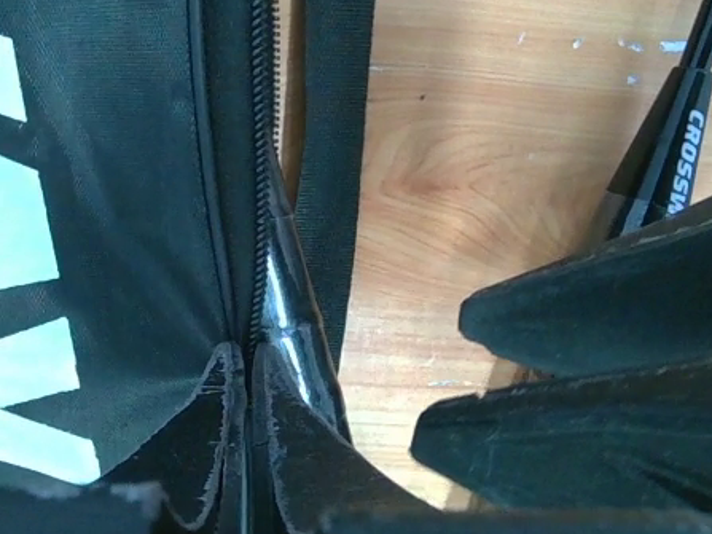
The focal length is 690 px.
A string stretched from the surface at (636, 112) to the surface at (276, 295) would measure 104 millimeters.
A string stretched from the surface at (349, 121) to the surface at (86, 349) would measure 84 millimeters.
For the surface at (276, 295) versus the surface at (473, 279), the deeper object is the surface at (473, 279).
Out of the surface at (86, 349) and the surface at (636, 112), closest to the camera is the surface at (86, 349).
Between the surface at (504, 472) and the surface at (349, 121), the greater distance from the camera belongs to the surface at (349, 121).
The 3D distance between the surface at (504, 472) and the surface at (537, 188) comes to 87 millimeters.
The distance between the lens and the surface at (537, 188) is 185 millimeters.
